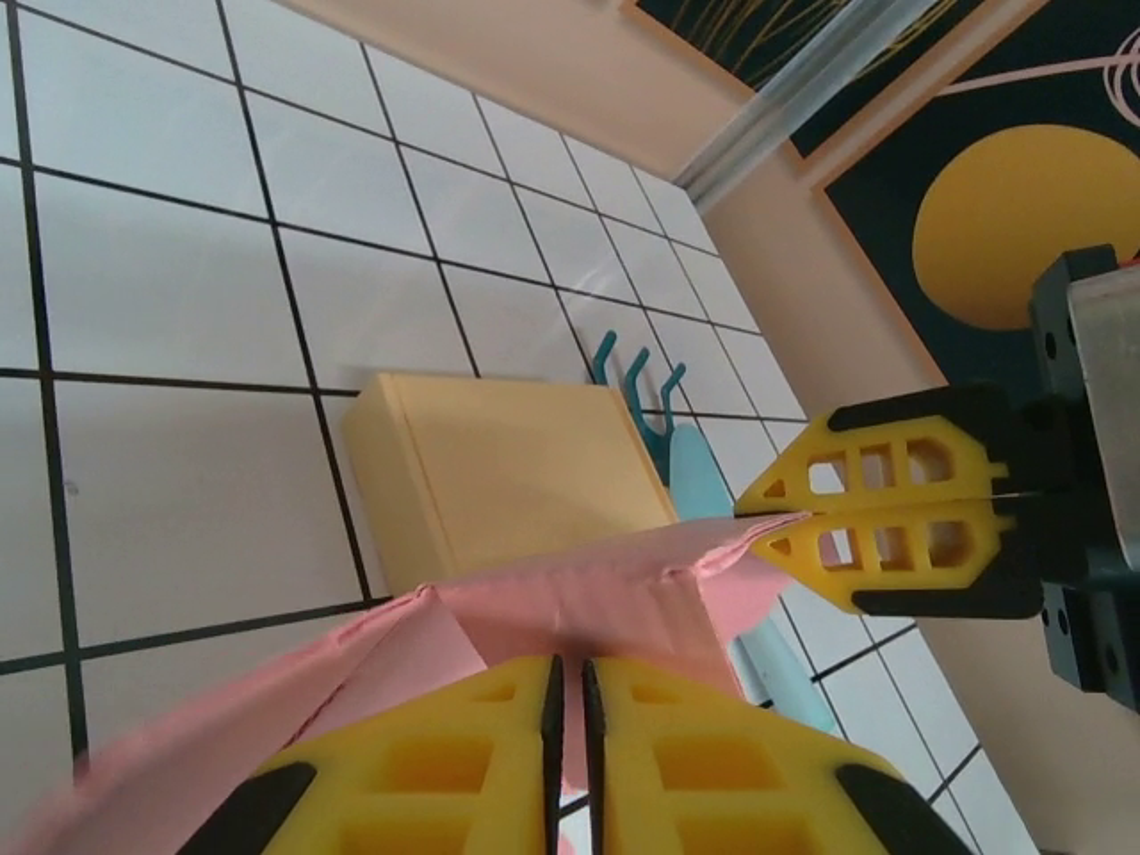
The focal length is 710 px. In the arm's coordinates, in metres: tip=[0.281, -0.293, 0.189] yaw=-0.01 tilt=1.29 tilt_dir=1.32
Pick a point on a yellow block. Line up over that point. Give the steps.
Yellow block: pixel (481, 472)
Going straight down, the gripper lands at: (577, 688)
Gap right in the picture ≈ 0.060 m (measured parallel to the ground, though from here the point appears left of the landing spot)
Gap up in the picture ≈ 0.151 m
Picture right, in the arm's axes = (cos(yaw), sin(yaw)) = (cos(-0.01), sin(-0.01)) = (1.000, -0.010)
Picture up, in the arm's axes = (-sin(yaw), cos(yaw)) = (0.010, 1.000)
Move = gap right × picture right + gap up × picture up = 0.060 × (1.000, -0.010) + 0.151 × (0.010, 1.000) = (0.062, 0.150) m
Target = tip + move = (0.281, -0.293) + (0.062, 0.150) = (0.343, -0.143) m
Distance to move = √(0.062² + 0.150²) = 0.162 m
Lined up already (within 0.02 m)? 0.162 ≥ 0.02, so no
